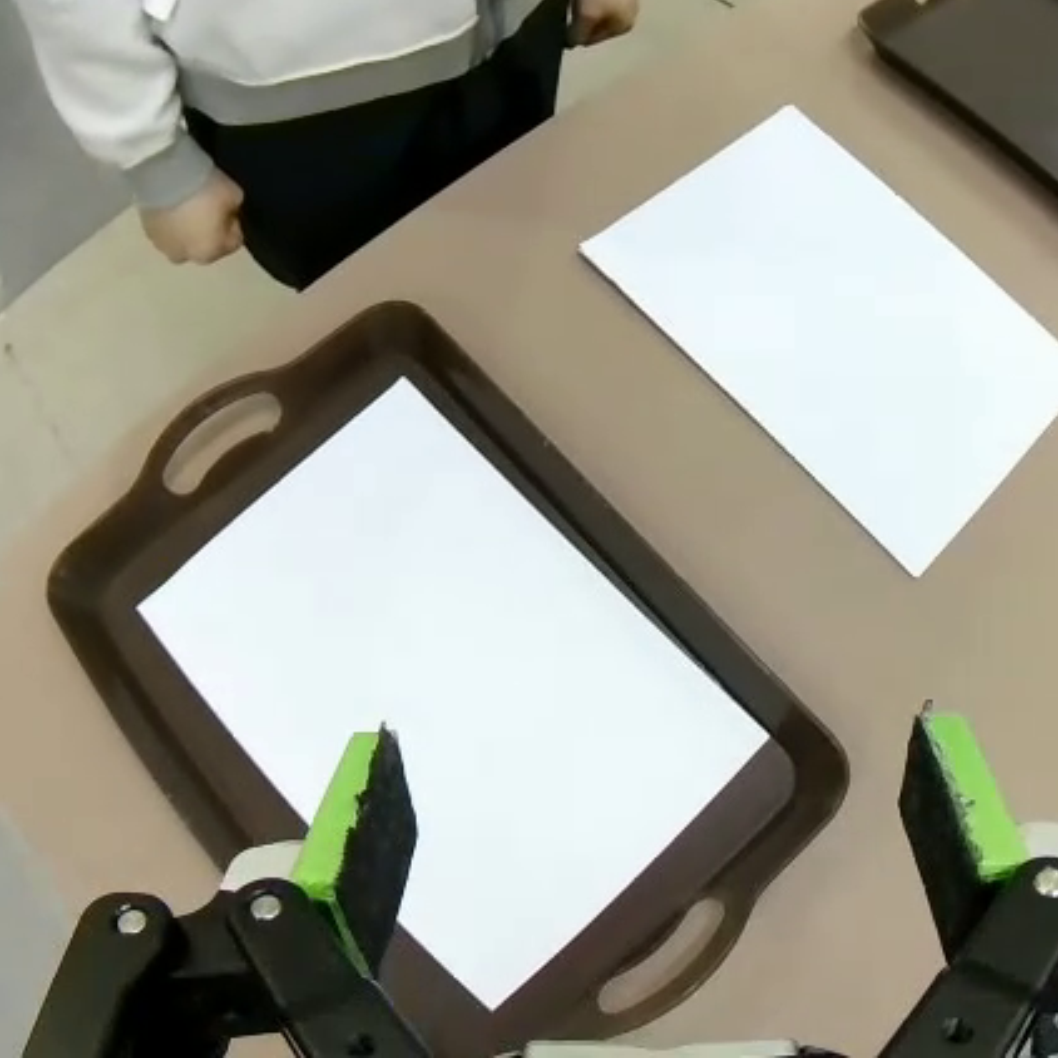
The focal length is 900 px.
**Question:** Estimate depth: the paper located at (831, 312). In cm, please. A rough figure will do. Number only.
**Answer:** 58

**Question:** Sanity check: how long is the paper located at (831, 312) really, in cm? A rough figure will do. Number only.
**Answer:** 29

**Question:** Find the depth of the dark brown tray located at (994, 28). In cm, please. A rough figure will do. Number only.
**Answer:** 70

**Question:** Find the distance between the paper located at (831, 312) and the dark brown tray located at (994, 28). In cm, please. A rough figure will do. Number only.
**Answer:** 37

